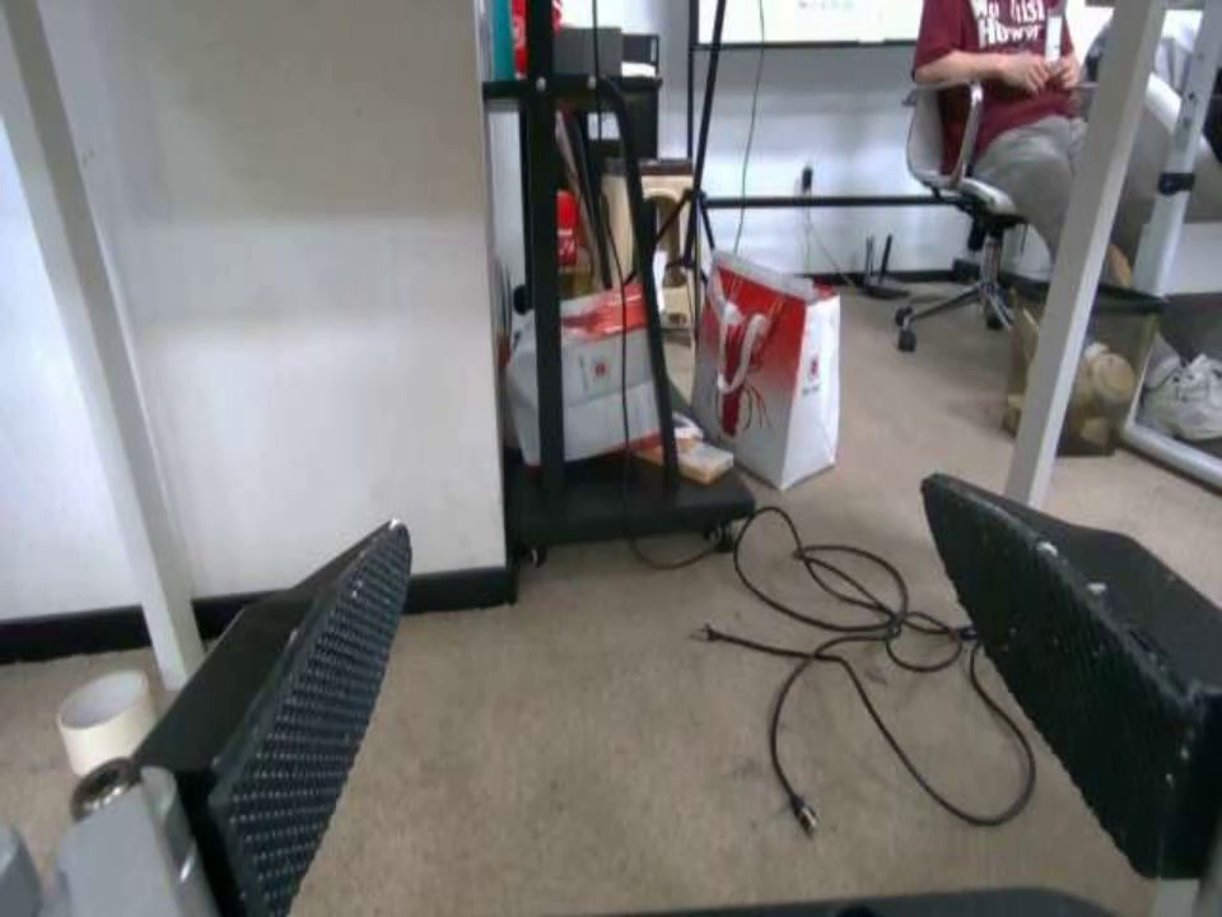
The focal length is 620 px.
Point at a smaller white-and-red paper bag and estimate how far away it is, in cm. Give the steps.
Pixel: (778, 371)
Opposite edges: (694, 365), (839, 378)
Apparent span = sqrt((839 - 694)^2 + (378 - 365)^2) = 146 px
Actual span ≈ 31.0 cm
Distance from the camera = focal length * actual span / apparent span = 620 * 31.0 / 146 = 131.6 cm
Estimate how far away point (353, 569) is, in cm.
9.6
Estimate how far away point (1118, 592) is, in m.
0.08
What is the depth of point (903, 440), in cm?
147.1
